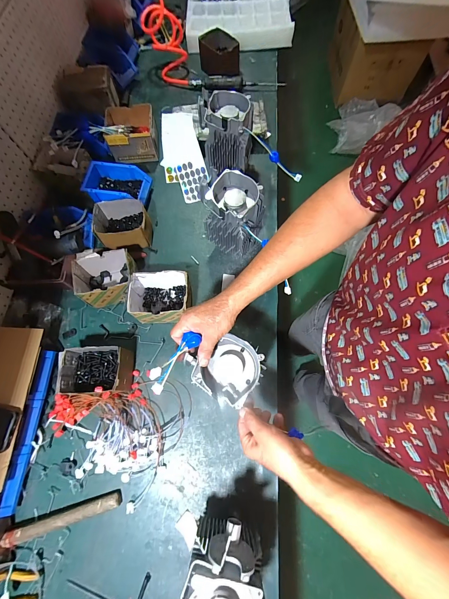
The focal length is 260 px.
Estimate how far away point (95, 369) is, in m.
0.578
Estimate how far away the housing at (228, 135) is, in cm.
76.6
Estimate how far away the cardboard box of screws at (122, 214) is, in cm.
77.0
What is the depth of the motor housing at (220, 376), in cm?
48.3
